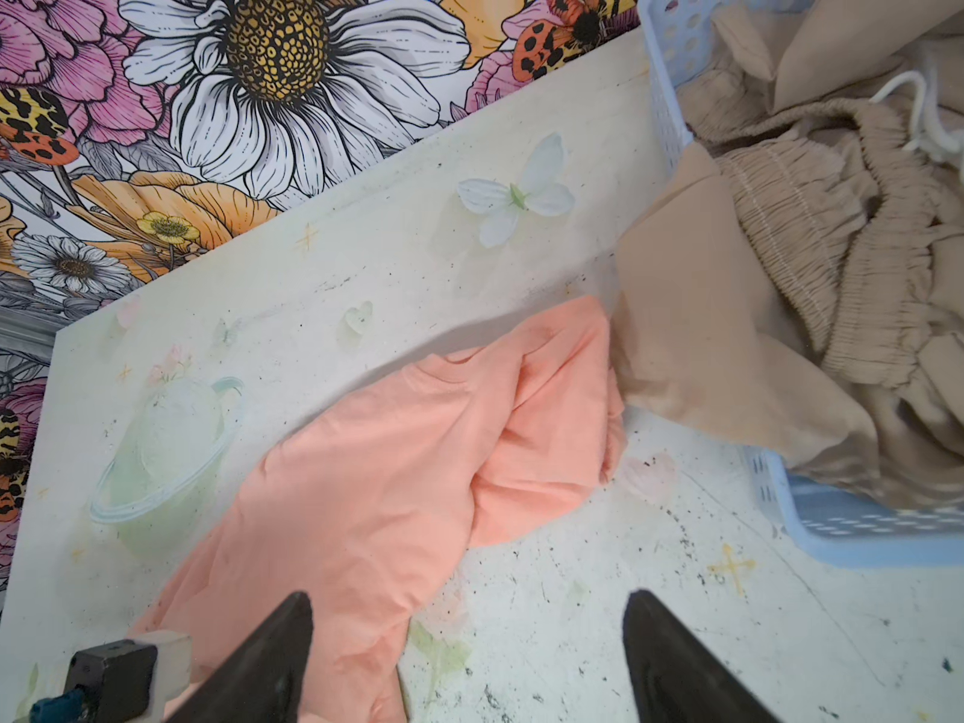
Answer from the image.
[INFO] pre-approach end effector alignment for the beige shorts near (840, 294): Right: 206 mm, then up: 29 mm.
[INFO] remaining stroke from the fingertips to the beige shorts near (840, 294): 155 mm.
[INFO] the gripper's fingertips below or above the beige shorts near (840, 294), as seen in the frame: Below.
